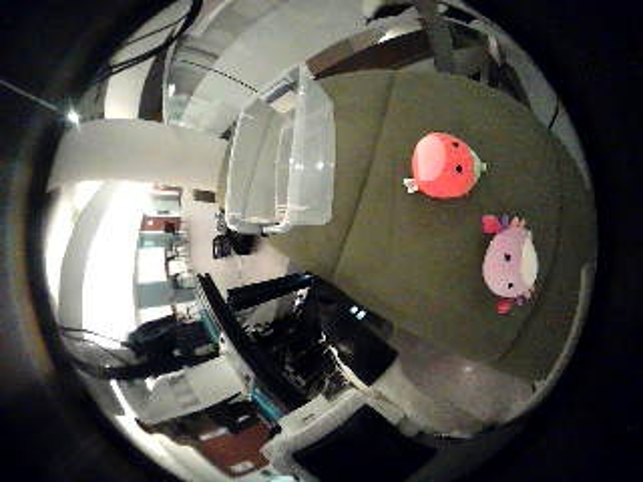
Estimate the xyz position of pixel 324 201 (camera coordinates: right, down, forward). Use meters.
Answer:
(0.012, -0.089, 0.371)

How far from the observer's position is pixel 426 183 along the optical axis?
0.22 meters

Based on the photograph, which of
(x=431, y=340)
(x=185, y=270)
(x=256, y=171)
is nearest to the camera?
(x=431, y=340)

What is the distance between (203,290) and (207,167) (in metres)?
1.30

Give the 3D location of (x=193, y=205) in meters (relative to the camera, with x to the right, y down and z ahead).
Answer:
(-3.963, -1.001, 3.807)

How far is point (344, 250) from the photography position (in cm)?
41.0

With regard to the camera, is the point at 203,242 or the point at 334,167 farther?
the point at 203,242

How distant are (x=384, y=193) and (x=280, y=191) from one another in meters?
0.37

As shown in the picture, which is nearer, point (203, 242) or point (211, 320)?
point (211, 320)

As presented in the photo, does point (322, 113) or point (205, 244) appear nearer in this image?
point (322, 113)

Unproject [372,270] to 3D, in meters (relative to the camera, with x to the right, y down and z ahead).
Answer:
(0.133, 0.082, 0.362)

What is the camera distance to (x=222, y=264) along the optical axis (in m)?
2.14

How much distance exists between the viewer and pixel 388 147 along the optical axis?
0.32 metres

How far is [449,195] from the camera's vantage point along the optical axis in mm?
209

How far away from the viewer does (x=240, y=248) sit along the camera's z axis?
150.7cm

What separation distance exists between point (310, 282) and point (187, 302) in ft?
19.44

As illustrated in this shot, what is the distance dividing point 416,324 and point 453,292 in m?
0.12

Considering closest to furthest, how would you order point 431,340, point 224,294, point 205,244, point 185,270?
point 431,340
point 224,294
point 205,244
point 185,270

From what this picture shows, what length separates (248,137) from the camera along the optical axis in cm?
44.2

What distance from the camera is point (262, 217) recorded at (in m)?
0.52

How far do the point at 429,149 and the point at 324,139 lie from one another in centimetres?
24.9

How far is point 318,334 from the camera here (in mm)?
585

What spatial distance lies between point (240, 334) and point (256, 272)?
131.8cm
